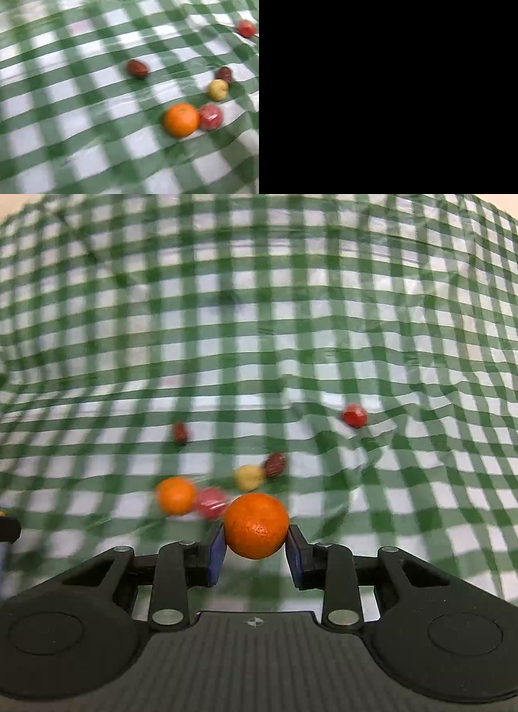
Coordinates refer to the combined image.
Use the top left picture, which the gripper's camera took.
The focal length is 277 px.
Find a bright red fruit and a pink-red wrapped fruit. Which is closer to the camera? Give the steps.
Bright red fruit: at (246, 28), depth ~ 39.6 cm
Pink-red wrapped fruit: at (210, 116), depth ~ 30.0 cm
Depths: 30.0 < 39.6
Closer: pink-red wrapped fruit
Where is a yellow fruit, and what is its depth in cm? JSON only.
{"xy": [217, 89], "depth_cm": 32.7}
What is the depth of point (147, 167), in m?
0.29
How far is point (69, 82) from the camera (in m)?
0.36
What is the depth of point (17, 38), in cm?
41.1
